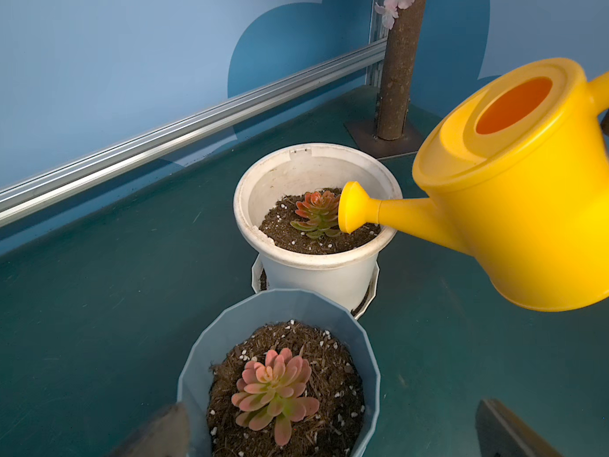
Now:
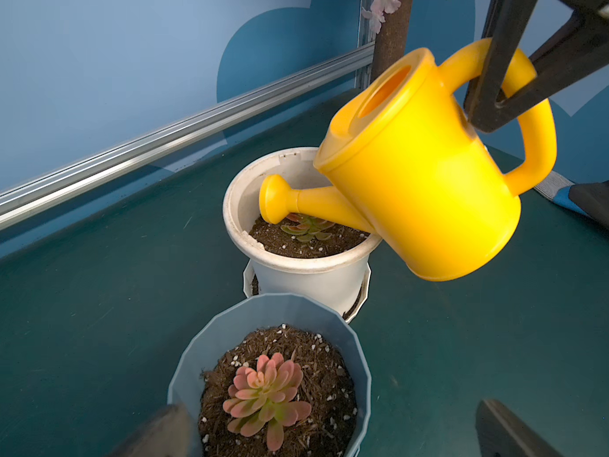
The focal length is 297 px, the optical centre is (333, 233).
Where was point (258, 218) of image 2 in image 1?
[268, 213]
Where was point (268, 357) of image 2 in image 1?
[277, 352]
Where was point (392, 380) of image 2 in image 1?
[399, 379]
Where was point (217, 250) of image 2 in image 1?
[226, 245]
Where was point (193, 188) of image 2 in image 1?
[203, 182]
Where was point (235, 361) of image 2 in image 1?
[244, 355]
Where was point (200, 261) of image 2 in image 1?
[209, 255]
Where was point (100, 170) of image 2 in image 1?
[111, 163]
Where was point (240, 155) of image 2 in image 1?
[250, 150]
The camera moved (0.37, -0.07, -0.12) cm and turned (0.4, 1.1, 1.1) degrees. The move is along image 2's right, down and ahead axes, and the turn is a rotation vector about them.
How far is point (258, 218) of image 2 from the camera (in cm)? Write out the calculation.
In image 1: (268, 213)
Lens distortion: small
With the camera's turn undone = (268, 213) rotated by (-0.4, -1.1, -1.1) degrees = (262, 216)
Parallax in x = 262 - 258 = 4 px, too small to triangulate
Depth by eye ≈ 33.9 cm
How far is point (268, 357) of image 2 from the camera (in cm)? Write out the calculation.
In image 1: (277, 352)
Lens distortion: small, but non-square pixels can throw off triangulation
Depth by eye ≈ 24.6 cm
